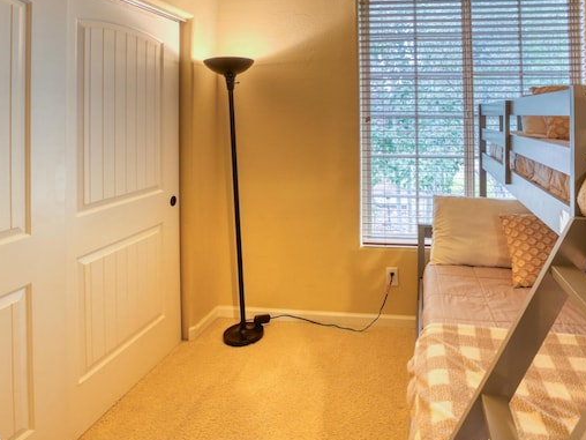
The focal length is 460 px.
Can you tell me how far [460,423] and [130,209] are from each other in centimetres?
165

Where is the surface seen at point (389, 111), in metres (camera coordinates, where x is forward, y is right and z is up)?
(2.80, 0.59, 0.66)

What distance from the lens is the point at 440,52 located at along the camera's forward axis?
8.95 feet

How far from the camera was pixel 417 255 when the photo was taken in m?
2.83

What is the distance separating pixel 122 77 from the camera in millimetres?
1997

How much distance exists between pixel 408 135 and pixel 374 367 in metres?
1.36

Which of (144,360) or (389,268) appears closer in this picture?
(144,360)

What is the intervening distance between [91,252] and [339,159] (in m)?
1.56

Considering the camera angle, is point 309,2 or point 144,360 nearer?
point 144,360

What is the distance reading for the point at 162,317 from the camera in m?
2.44

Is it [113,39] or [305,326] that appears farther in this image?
[305,326]

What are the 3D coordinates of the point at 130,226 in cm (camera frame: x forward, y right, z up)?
(211, -74, -3)

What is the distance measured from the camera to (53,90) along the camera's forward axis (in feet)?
5.12

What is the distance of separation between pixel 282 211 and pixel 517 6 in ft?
5.97

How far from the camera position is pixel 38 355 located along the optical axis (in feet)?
5.03

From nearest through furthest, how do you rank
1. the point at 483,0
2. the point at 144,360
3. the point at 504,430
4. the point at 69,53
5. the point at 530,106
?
the point at 504,430 → the point at 530,106 → the point at 69,53 → the point at 144,360 → the point at 483,0

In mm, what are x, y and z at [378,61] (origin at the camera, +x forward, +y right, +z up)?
(2787, 520, 958)

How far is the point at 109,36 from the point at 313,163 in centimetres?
138

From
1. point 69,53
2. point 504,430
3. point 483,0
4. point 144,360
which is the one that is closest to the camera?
point 504,430

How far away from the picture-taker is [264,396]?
211 cm

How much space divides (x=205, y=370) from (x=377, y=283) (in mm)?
1174

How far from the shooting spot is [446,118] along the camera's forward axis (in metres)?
2.75

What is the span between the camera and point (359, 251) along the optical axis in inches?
114
